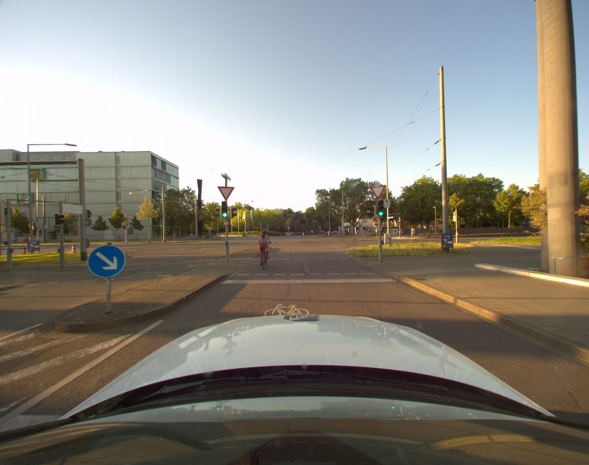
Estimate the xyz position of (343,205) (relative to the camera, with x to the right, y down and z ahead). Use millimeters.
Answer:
(12824, -7271, 62498)

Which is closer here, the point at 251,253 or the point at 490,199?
the point at 251,253

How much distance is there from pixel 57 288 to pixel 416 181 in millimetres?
79935

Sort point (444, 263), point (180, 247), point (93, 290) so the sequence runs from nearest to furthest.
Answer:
point (93, 290)
point (444, 263)
point (180, 247)

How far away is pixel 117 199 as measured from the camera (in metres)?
65.9

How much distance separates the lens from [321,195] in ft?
218

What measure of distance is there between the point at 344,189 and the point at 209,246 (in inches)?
1751

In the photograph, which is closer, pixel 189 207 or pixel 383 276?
pixel 383 276

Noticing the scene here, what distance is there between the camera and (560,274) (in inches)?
239

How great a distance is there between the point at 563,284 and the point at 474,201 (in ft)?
204

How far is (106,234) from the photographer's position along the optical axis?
216 ft

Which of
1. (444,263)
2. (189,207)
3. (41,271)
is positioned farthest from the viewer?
(189,207)

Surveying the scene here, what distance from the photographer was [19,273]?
1048 cm

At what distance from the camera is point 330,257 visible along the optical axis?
13225mm

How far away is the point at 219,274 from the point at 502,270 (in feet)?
32.2

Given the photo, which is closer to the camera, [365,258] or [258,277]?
[258,277]

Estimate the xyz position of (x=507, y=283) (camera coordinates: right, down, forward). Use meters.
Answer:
(5.33, 1.33, 5.63)

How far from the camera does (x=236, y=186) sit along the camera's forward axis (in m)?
11.4

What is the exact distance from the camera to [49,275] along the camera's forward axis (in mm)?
10072

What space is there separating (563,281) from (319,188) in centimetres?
6133

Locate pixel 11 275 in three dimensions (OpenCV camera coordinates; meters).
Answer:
(-13.11, 2.01, 10.07)

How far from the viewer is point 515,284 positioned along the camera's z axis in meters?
5.52

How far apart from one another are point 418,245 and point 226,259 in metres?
15.7
